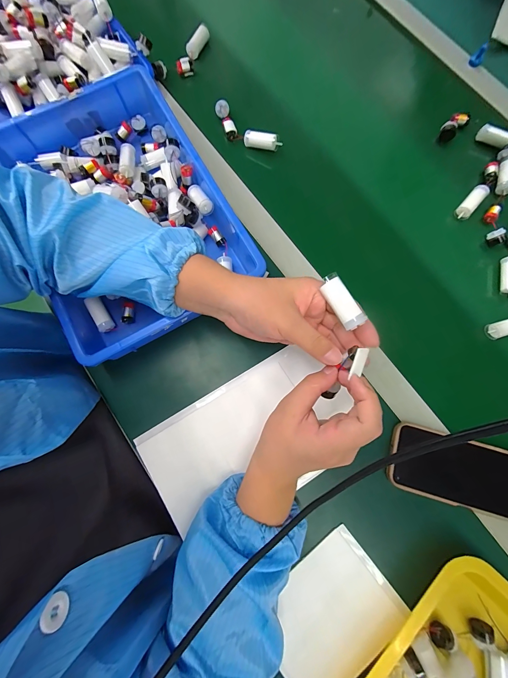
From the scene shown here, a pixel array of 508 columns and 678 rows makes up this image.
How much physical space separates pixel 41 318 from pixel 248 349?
0.268 metres

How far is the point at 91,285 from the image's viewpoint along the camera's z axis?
29.3cm

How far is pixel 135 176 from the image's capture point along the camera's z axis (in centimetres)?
39.5

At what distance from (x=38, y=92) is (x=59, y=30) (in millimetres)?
92

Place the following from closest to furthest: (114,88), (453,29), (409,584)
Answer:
(409,584), (114,88), (453,29)

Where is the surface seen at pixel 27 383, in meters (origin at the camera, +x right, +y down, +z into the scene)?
(-0.200, 0.040, 0.242)

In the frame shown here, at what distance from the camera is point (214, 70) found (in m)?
0.504

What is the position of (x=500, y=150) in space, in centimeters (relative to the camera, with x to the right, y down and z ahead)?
(37.9, -29.1, 45.0)

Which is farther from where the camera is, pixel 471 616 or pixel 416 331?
pixel 416 331

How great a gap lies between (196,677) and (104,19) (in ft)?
2.845

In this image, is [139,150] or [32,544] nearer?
[32,544]

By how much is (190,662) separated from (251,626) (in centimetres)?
5.6

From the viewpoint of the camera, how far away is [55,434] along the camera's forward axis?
251mm

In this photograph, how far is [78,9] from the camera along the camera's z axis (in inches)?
17.71

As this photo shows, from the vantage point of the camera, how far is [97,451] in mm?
300

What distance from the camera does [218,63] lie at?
503 millimetres

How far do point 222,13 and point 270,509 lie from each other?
4.283 ft

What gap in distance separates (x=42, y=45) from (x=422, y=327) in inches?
29.95

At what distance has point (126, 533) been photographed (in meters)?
0.278

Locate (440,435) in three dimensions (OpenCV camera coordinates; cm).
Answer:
(22.7, 11.8, 35.4)

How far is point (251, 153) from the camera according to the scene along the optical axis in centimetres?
47.3

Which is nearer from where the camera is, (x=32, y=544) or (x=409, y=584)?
(x=32, y=544)

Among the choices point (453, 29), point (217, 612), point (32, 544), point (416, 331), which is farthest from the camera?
point (453, 29)
